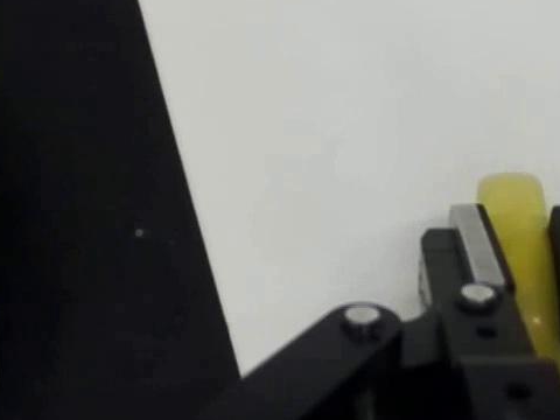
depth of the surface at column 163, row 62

252 millimetres

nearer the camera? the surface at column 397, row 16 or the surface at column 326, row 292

the surface at column 397, row 16

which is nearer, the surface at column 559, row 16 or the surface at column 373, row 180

the surface at column 559, row 16

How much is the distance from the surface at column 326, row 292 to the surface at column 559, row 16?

116 millimetres

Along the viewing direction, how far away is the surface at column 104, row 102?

263 millimetres

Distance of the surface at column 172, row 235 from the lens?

275 millimetres

